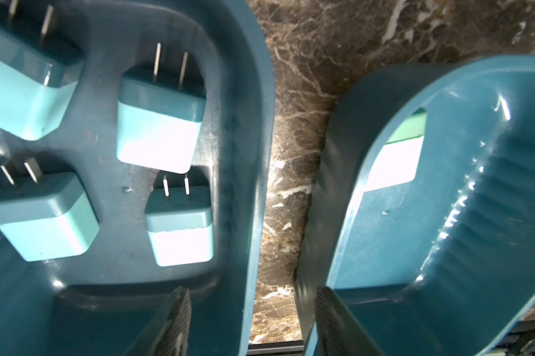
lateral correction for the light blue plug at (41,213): 0.118 metres left
